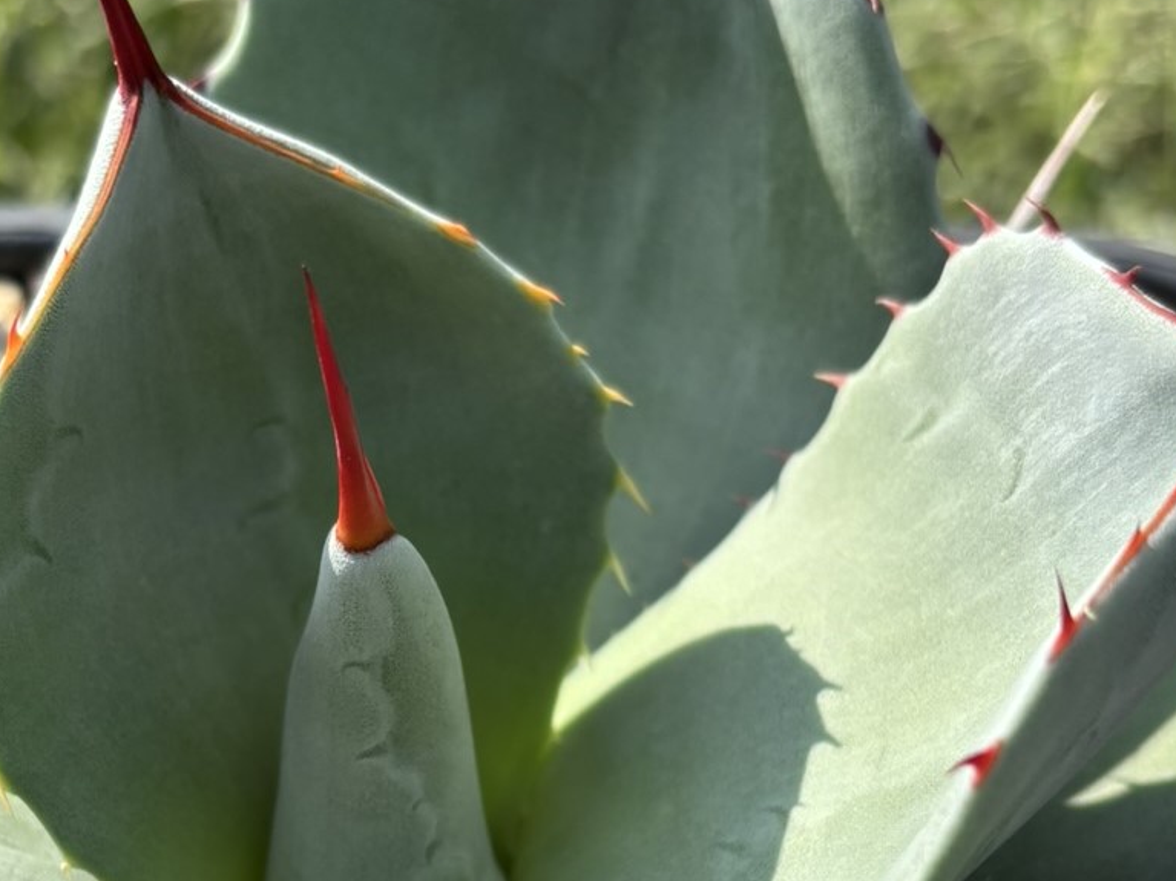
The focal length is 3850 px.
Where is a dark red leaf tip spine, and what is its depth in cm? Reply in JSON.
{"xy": [347, 446], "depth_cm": 34.5}
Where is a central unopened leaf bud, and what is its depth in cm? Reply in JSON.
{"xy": [371, 809], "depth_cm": 37.5}
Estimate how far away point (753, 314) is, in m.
0.42
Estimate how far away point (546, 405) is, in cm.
38.8
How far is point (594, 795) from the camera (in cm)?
39.8
